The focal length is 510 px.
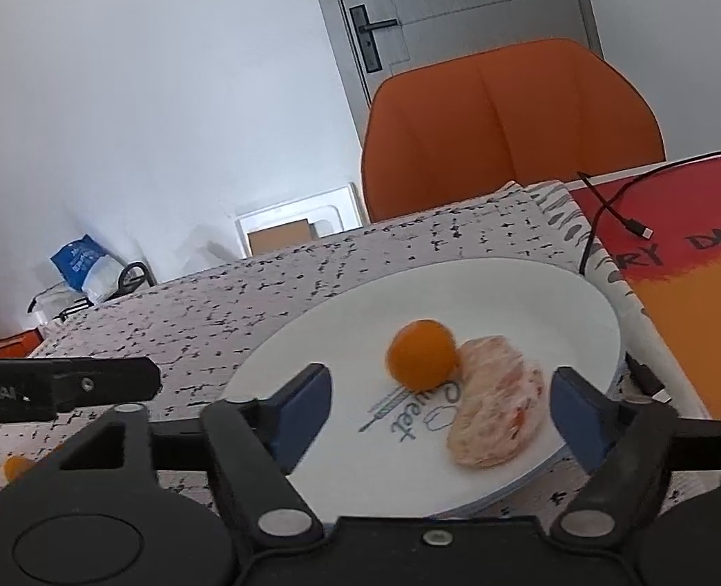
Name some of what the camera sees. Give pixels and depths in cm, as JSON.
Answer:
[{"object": "small round orange", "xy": [422, 353], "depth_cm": 25.5}, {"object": "peeled citrus fruit", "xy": [496, 414], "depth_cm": 20.8}, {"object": "white plate", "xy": [355, 320], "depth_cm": 32.3}]

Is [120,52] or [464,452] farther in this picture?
[120,52]

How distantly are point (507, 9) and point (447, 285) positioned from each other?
59.65 inches

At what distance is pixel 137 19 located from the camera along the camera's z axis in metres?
1.592

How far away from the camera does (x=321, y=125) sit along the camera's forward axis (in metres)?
1.702

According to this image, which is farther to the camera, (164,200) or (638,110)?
(164,200)

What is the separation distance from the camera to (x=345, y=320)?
1.064ft

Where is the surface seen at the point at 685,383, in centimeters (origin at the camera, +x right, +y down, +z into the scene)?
(14.3, 4.4, 19.5)

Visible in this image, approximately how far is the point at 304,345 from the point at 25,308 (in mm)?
2515

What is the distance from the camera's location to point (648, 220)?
1.231ft

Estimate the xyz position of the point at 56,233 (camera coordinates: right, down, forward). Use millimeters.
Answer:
(-1375, -232, 2008)

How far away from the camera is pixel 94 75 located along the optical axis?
169.8 centimetres

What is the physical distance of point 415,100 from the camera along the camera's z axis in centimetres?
76.3

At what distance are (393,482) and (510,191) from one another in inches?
15.80

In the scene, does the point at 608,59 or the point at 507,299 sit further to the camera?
the point at 608,59

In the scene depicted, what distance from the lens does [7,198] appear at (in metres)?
1.960

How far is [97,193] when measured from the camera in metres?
1.909

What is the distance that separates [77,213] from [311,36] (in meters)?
1.233
